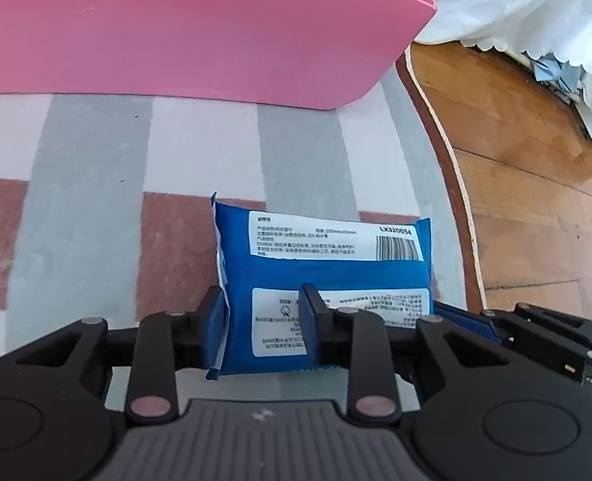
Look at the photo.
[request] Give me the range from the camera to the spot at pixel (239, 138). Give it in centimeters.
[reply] 22.8
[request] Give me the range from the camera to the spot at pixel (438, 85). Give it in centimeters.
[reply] 36.9
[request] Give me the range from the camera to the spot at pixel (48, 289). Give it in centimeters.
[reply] 15.0
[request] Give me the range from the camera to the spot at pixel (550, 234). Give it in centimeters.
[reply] 36.7
